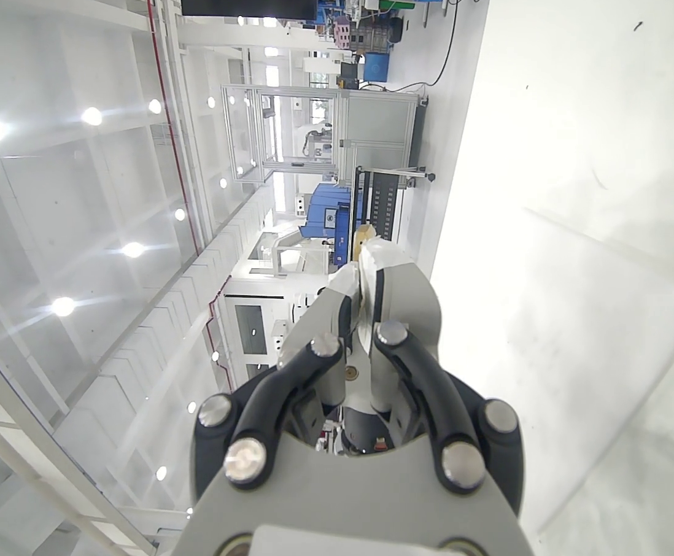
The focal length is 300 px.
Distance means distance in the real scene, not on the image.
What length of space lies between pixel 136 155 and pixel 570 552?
4.693m

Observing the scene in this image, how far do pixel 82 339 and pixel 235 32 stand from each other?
4449mm

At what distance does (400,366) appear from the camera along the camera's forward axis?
83 millimetres

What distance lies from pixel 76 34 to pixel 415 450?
4.436 metres

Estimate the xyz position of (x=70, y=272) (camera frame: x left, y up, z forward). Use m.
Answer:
(2.736, 0.057, 2.921)

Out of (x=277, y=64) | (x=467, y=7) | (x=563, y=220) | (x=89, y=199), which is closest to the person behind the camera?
(x=563, y=220)

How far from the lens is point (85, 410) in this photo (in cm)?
283.7

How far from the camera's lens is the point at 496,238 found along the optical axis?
1.264ft

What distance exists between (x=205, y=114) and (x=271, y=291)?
3.244 m

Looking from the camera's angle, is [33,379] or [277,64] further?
[277,64]

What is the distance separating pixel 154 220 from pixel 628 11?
4.694 meters

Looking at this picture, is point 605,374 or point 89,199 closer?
point 605,374

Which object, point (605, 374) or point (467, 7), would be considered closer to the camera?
point (605, 374)

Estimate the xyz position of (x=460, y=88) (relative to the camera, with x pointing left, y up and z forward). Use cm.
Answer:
(-91.9, 140.5, 204.4)

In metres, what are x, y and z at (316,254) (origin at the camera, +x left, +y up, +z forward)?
(0.345, 0.452, 5.412)

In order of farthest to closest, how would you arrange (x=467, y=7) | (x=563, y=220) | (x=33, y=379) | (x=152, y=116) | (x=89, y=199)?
(x=152, y=116), (x=89, y=199), (x=33, y=379), (x=467, y=7), (x=563, y=220)

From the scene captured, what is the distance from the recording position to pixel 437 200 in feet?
8.201

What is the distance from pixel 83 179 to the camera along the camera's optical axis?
2.965 metres

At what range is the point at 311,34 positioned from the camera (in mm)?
3923

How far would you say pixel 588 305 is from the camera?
244 mm

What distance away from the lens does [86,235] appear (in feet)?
10.021

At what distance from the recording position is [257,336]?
602.4 centimetres

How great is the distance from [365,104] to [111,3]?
3.103m
